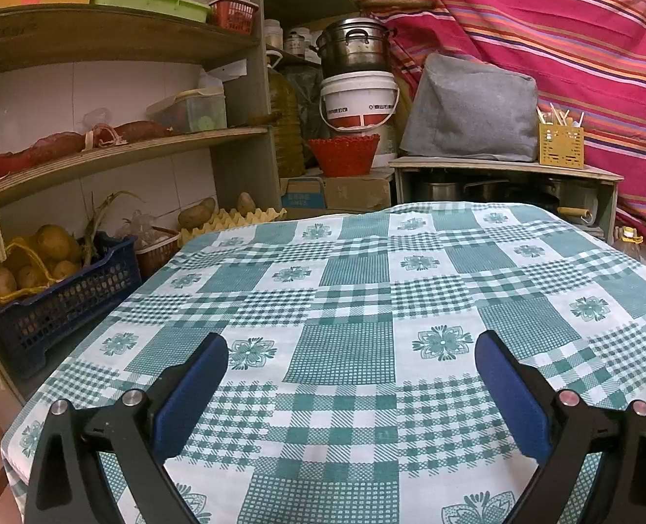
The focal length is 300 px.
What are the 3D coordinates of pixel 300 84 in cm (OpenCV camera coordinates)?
(-10.8, -72.6, 109.0)

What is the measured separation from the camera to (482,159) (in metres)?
0.83

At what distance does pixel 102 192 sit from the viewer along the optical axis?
0.61m

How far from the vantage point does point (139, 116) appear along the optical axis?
65.2 centimetres

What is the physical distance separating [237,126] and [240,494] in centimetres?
92.2

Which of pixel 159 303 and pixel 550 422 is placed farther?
pixel 159 303

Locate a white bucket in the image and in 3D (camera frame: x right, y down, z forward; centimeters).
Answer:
(360, 101), at (12.3, -57.0, 96.3)

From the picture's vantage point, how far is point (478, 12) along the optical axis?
76.6cm

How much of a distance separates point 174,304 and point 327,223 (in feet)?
0.95

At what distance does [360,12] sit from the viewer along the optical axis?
3.331 ft

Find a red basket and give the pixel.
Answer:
(345, 155)

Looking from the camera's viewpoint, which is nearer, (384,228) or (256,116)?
(384,228)

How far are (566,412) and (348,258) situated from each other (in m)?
0.35

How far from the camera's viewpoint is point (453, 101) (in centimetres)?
79.6

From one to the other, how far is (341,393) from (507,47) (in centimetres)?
130.2

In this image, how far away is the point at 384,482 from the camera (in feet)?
0.40

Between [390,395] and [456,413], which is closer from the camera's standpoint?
[456,413]

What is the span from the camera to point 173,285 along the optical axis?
0.38 meters

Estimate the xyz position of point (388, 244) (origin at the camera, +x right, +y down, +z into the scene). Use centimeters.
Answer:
(9.1, -2.4, 41.9)
